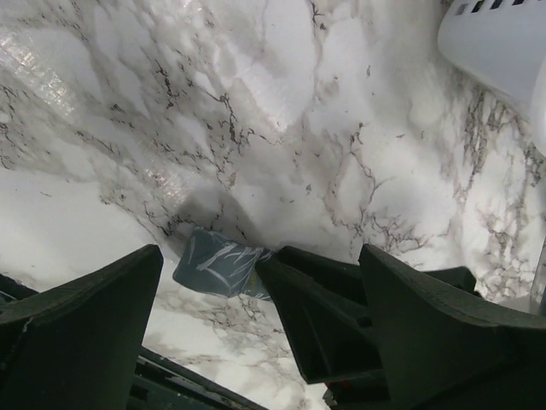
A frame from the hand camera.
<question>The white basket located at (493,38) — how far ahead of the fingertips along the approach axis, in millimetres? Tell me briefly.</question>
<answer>Roughly 76 mm.</answer>
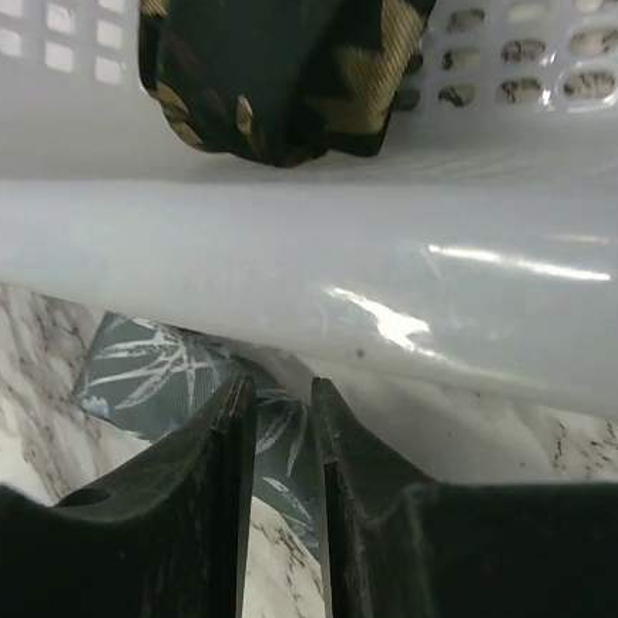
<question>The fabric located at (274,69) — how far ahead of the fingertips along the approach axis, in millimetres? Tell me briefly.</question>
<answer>Roughly 16 mm.</answer>
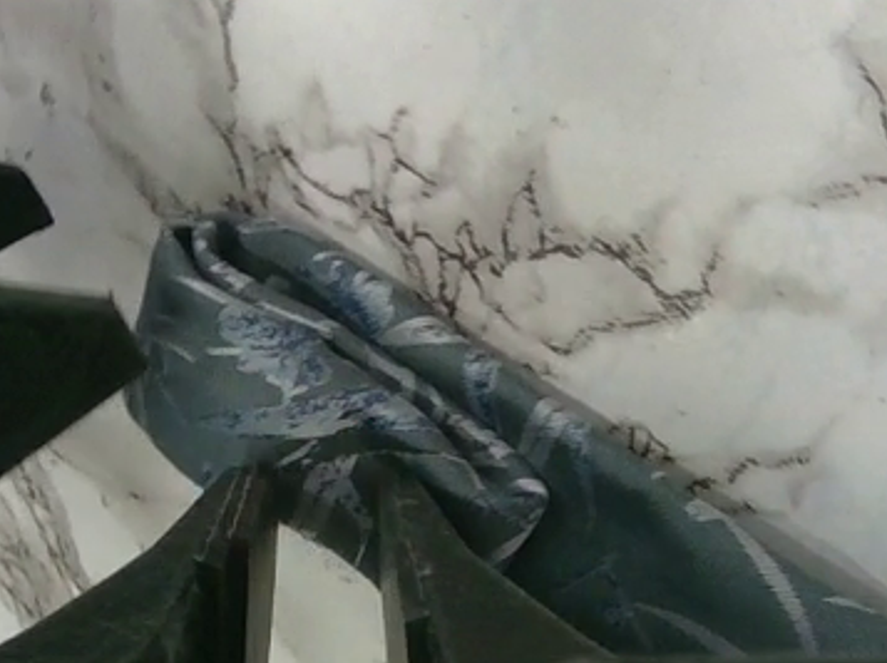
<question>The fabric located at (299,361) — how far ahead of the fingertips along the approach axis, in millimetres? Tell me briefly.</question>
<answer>Roughly 16 mm.</answer>
